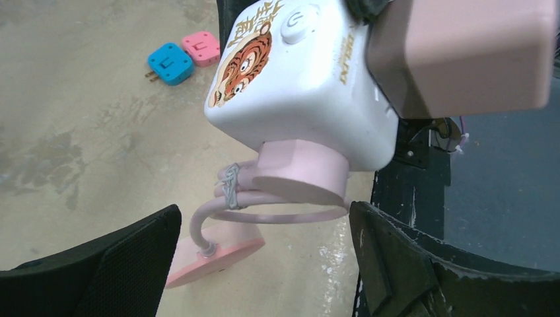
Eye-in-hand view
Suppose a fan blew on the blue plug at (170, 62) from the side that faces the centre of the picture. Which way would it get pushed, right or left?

Left

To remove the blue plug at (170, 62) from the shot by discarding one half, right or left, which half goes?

Left

